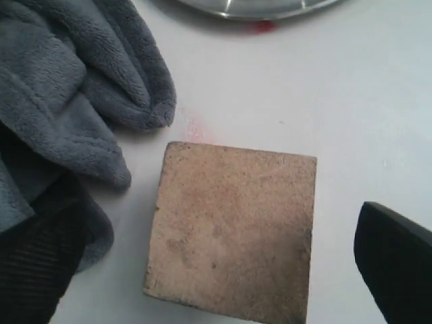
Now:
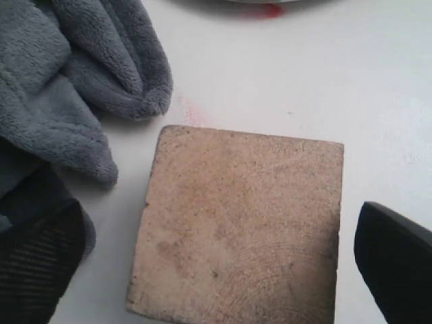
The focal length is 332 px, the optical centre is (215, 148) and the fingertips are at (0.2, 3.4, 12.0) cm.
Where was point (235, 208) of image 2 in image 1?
[228, 211]
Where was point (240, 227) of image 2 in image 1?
[233, 227]
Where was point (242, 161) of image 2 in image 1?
[234, 172]
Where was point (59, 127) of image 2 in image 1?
[80, 141]
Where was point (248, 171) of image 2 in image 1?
[238, 180]
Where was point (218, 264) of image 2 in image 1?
[215, 257]
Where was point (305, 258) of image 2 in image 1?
[284, 252]
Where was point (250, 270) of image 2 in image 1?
[241, 262]
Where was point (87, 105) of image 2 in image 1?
[103, 120]
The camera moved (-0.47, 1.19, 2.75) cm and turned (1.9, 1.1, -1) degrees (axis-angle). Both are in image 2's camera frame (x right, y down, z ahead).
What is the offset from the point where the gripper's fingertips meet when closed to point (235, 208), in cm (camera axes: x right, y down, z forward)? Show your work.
Match in image 1: (228, 211)
Lens distortion: small, but the point shifts too little to triangulate reliably
Depth by eye ≈ 12.6 cm
Right of the camera = (x − centre x) × depth ÷ focal length = (235 − 215) × 12.6 ÷ 332 = 0.8 cm
Down from the camera = (y − centre y) × depth ÷ focal length = (208 − 148) × 12.6 ÷ 332 = 2.3 cm
From the fingertips = (right, down, depth) − fingertips = (0.8, 2.3, 12.6) − (0.2, 3.4, 12.0) = (0.6, -1.1, 0.6) cm
Would the fingertips close on that exact spot? maybe
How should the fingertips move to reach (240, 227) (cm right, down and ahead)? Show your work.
Match in image 1: (233, 227)
Lens distortion: small
Without the rotation = (233, 227) rotated by (-1.9, -1.1, 1) degrees = (225, 239)
Shift in x = 225 − 240 = -15 px
Pixels from centre = 225 − 215 = 10 px
Depth = (focal length × move right − pixels from centre × move ahead) ÷ shift = (332 × (-0.47) − 10 × 2.75) ÷ (-15) = (-156.04 − 27.5) ÷ (-15) = -183.54 ÷ (-15) = 12.2 cm
Right of the camera = (x − centre x) × depth ÷ focal length = (240 − 215) × 12.2 ÷ 332 = 0.9 cm
Down from the camera = (y − centre y) × depth ÷ focal length = (227 − 148) × 12.2 ÷ 332 = 2.9 cm
From the fingertips = (right, down, depth) − fingertips = (0.9, 2.9, 12.2) − (0.2, 3.4, 12.0) = (0.7, -0.5, 0.2) cm
Would the fingertips close on that exact spot? yes
